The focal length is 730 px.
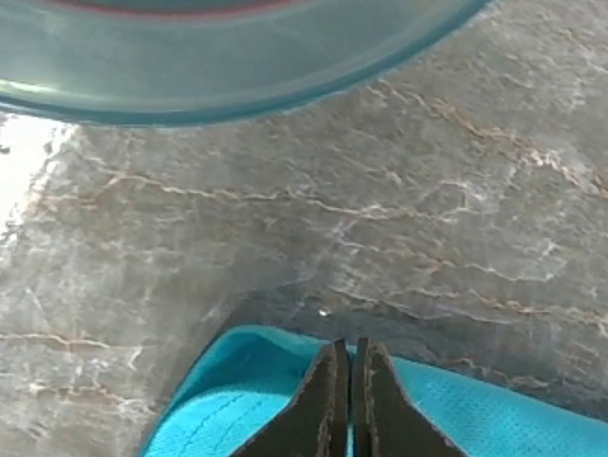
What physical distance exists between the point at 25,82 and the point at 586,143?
152mm

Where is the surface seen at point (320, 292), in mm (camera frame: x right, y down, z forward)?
(5, 17, 192)

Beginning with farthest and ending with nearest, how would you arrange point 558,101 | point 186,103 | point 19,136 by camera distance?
point 558,101 > point 19,136 > point 186,103

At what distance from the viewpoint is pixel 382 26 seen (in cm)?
10.4

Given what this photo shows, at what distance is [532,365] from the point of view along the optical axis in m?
0.206

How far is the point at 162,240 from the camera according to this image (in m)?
0.183

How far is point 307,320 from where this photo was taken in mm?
193

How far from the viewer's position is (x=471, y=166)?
0.633 feet

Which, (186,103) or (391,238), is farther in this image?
(391,238)

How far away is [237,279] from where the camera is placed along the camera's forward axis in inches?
7.39

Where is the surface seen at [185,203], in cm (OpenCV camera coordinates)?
(-2.9, -0.6, 18.2)

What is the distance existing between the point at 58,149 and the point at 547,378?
147 mm

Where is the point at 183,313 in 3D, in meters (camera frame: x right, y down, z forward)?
(-0.030, 0.022, 0.187)

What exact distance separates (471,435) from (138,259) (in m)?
0.094

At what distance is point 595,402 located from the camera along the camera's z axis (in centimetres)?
21.3

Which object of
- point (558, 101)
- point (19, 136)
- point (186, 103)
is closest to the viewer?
point (186, 103)

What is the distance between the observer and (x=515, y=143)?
0.194 metres

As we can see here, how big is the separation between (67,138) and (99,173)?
0.011 m

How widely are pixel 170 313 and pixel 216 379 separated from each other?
0.069 feet

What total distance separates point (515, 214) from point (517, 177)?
0.034 ft

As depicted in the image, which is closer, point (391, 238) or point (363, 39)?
point (363, 39)

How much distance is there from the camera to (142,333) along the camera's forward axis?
186 millimetres
